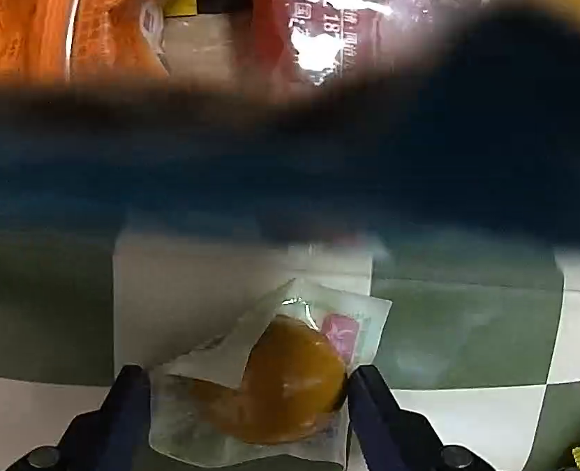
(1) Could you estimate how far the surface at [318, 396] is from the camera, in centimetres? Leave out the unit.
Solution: 11.0
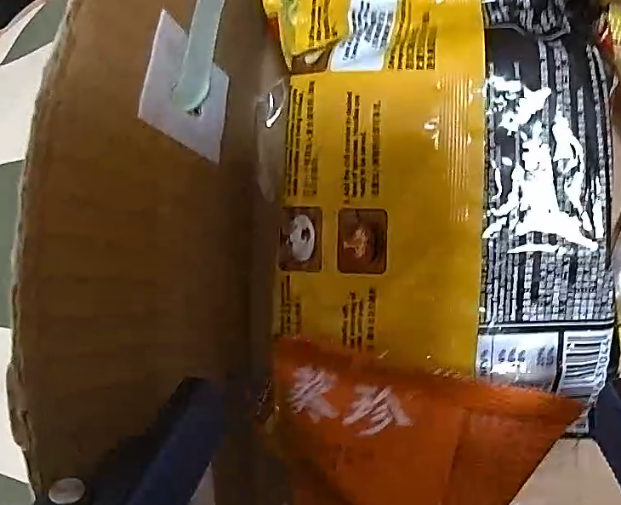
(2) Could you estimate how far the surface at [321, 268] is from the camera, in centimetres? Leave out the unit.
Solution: 14.4
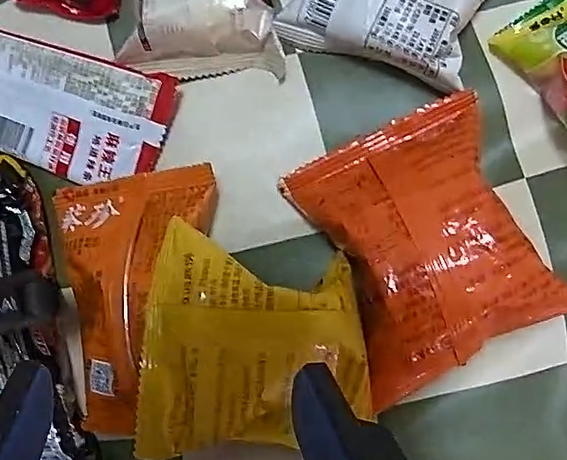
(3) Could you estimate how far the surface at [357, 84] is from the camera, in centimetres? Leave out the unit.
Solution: 19.9
